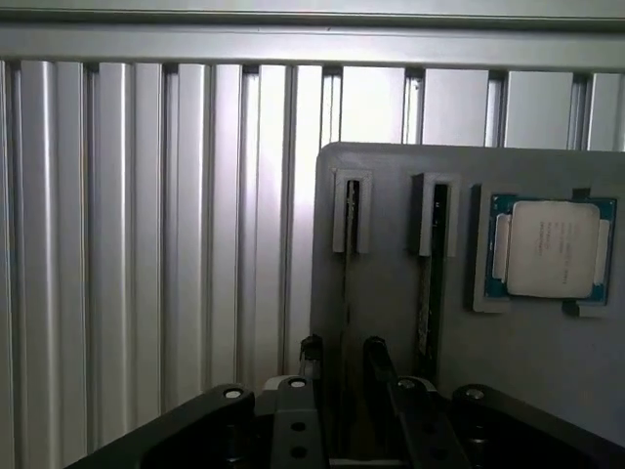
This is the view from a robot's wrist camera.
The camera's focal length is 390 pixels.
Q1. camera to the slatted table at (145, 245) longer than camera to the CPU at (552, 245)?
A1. Yes

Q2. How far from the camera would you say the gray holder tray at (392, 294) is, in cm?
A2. 18.1

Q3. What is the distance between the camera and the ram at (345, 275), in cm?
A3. 17.7

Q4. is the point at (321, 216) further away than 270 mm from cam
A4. No

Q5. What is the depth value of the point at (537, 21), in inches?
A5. 7.1

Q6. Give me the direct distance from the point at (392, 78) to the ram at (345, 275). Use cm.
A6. 9.8

